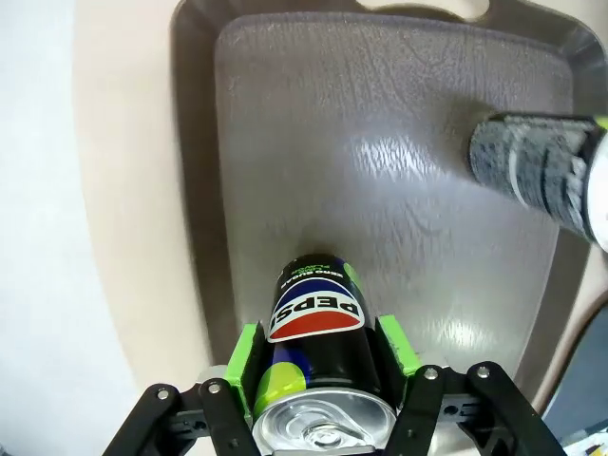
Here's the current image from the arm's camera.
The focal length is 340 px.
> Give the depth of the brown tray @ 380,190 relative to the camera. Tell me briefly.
It's 0.209 meters away.
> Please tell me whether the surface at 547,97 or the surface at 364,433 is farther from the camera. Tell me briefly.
That would be the surface at 547,97.
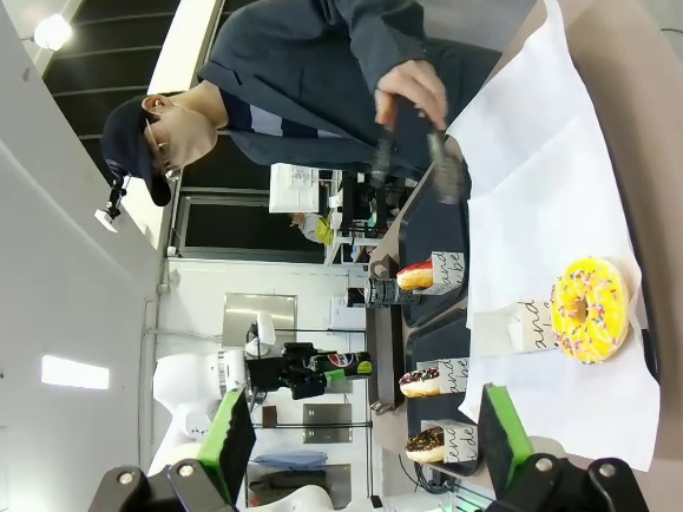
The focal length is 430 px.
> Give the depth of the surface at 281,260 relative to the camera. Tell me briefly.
It's 4.071 meters away.
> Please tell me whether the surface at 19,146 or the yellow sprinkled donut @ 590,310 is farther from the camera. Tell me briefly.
That would be the surface at 19,146.
